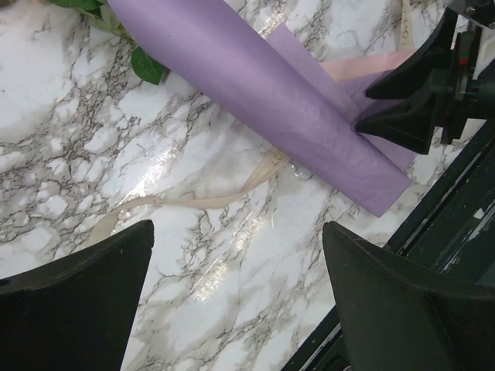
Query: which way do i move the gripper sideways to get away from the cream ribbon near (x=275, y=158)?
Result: left
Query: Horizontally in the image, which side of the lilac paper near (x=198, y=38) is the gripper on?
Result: right
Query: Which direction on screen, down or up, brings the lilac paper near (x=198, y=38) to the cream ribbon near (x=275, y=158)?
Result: down
